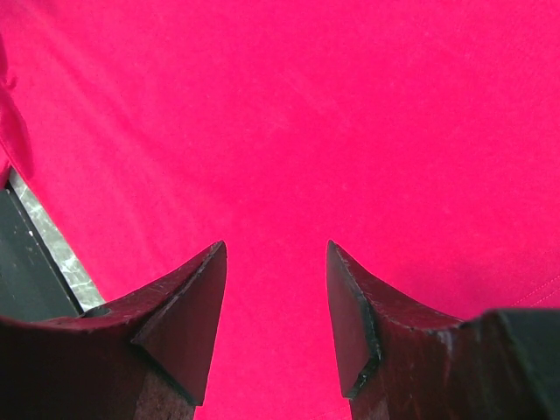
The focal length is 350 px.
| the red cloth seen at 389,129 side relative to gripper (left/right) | right |
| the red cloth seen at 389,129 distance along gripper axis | 0.118m |
